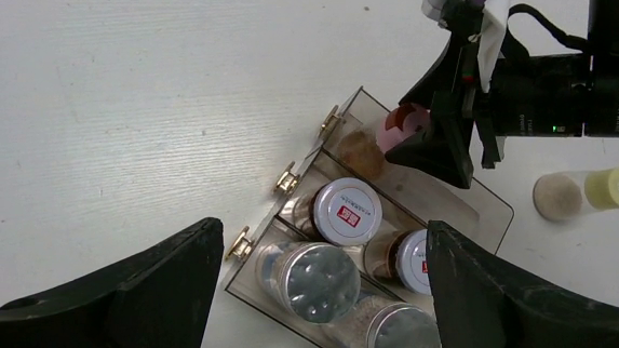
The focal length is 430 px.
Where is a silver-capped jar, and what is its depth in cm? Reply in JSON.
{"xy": [313, 279], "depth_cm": 30.3}
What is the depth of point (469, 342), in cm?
9.9
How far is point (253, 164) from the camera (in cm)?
45.3
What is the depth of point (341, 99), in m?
0.496
